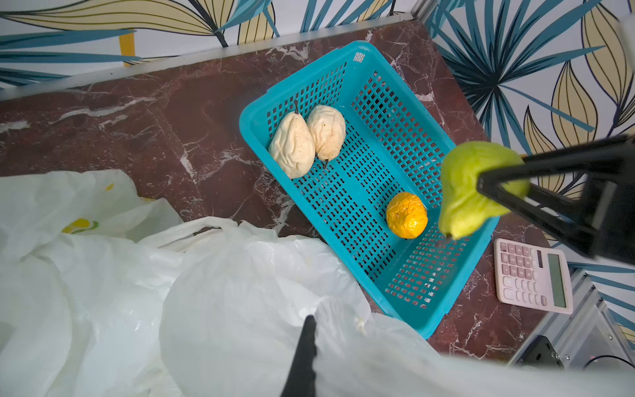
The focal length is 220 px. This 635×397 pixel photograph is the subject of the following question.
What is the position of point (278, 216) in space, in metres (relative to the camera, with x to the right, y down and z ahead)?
(-0.062, 0.029, 0.364)

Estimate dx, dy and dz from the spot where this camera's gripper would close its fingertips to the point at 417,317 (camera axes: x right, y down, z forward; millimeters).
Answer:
(131, 95, 193)

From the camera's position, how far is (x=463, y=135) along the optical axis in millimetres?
531

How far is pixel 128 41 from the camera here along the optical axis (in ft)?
1.127

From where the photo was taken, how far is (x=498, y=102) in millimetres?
551

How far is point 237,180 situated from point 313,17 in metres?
0.374

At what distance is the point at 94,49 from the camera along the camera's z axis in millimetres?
330

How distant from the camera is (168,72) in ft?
1.214

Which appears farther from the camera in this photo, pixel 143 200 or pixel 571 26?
pixel 571 26

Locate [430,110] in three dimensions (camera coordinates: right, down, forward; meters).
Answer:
(0.266, -0.190, 0.520)

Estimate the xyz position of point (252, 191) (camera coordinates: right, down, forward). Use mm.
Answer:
(-105, -9, 361)

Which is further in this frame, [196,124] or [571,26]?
[571,26]

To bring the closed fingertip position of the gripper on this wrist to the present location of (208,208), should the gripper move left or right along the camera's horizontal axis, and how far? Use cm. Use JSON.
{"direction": "left", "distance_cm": 16.4}

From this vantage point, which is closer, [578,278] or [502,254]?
[502,254]

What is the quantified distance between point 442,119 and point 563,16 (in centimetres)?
24.5

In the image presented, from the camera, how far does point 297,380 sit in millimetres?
62

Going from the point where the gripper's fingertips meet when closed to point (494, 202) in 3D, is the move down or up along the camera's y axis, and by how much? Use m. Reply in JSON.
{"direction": "up", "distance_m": 0.046}

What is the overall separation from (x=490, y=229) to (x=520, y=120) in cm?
35.4

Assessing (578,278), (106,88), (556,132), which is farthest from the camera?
(578,278)

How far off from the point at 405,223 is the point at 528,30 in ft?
1.567

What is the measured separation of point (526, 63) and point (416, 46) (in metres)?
0.234

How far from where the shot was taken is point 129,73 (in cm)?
35.5

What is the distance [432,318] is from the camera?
0.278 m

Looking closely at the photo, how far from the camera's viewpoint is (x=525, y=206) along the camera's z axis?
0.169 metres

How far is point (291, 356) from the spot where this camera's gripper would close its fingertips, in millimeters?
77

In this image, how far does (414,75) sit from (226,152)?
466mm

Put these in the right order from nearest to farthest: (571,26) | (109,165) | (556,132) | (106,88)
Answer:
1. (109,165)
2. (106,88)
3. (571,26)
4. (556,132)
